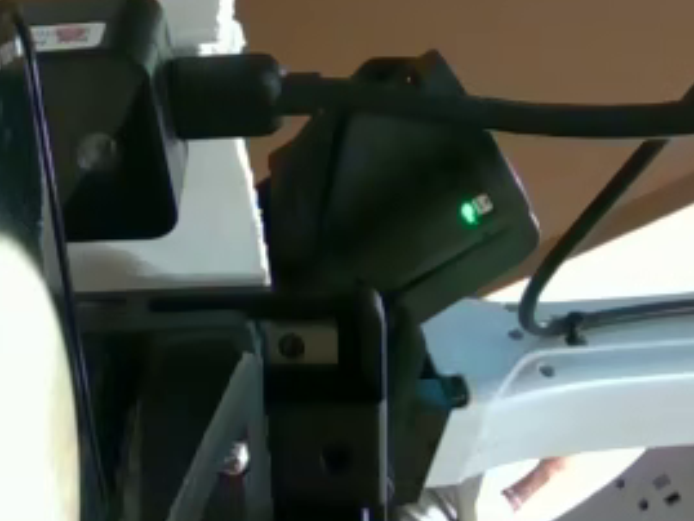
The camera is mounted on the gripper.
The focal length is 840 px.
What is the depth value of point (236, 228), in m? 0.178 meters.
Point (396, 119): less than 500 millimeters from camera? Yes.
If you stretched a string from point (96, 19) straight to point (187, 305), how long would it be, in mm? 63 millimeters.
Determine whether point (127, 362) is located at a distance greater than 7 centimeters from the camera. Yes.
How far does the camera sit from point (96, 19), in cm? 14.4 centimeters.
